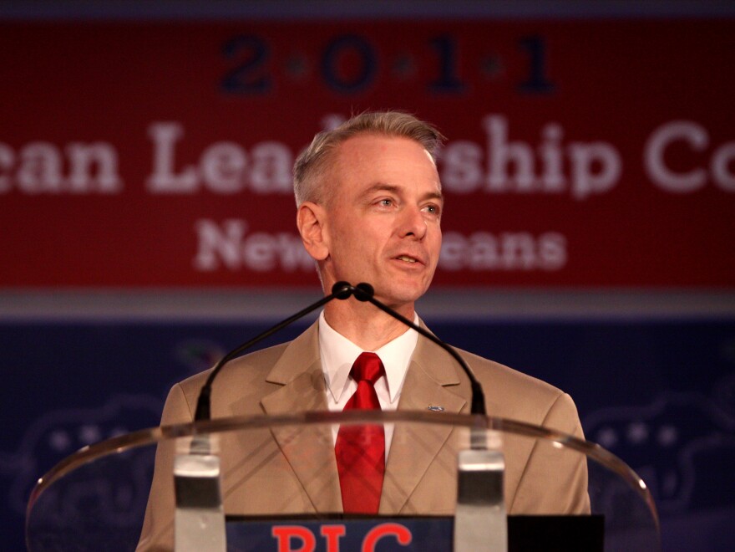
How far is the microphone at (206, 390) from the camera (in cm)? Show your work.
Opposite edges: (194, 418), (347, 283)
True size across the view ~ 19.7 cm
Size in the image = sqrt((347 - 194)**2 + (418 - 283)**2) = 204 px
Focal length ~ 6960 px
Distance = focal length * true size / size in the image = 6960 * 19.7 / 204 = 672.1 cm
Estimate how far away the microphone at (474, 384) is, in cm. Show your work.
Opposite edges: (355, 285), (486, 415)
True size across the view ~ 17.9 cm
Size in the image = sqrt((486 - 355)**2 + (415 - 285)**2) = 185 px
Distance = focal length * true size / size in the image = 6960 * 17.9 / 185 = 673.4 cm
